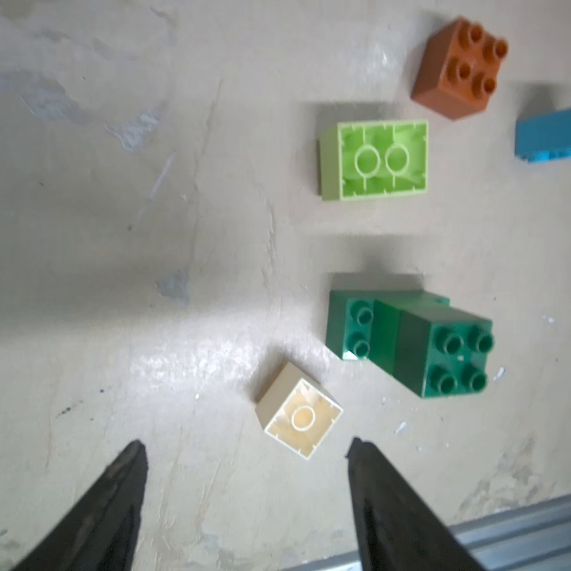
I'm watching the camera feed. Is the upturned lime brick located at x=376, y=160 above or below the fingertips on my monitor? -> The upturned lime brick located at x=376, y=160 appears above the fingertips in the picture.
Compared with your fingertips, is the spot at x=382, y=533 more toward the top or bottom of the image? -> The spot at x=382, y=533 is closer to the bottom edge than the fingertips.
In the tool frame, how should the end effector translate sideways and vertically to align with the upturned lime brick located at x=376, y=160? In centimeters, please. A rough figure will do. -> The sideways and vertical offset from the gripper's axis to the upturned lime brick located at x=376, y=160 is 6cm to the right and 7cm up.
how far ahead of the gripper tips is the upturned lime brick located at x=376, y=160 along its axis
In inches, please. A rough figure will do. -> Roughly 4in ahead of the tips.
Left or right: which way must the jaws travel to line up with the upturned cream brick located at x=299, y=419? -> From what I can see, right.
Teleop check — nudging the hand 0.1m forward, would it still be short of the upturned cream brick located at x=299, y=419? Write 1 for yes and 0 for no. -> 0
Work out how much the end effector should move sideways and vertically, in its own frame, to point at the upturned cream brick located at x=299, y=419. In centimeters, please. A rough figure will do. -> In the gripper's own frame, pointing the fingers straight at the upturned cream brick located at x=299, y=419 calls for a shift of 2cm to the right and 6cm down.
